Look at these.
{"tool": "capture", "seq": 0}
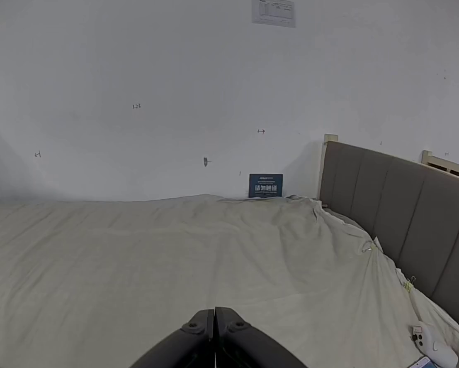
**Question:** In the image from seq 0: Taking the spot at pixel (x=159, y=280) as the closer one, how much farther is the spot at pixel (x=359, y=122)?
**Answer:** 656mm.

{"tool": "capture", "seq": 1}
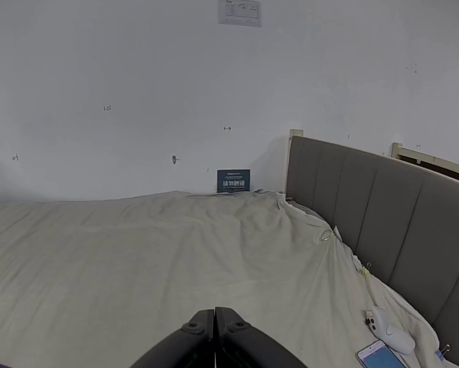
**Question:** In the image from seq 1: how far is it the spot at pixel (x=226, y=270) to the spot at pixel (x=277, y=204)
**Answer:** 491mm.

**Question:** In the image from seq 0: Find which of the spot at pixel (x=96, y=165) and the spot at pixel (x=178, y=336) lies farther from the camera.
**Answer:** The spot at pixel (x=96, y=165).

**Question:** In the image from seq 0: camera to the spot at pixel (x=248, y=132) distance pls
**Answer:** 1148mm.

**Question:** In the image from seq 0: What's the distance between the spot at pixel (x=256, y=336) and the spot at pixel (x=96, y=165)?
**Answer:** 1267mm.

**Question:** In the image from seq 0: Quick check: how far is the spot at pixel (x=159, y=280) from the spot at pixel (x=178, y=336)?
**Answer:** 502mm.

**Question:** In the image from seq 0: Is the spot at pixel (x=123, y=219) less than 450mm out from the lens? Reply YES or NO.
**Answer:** NO.

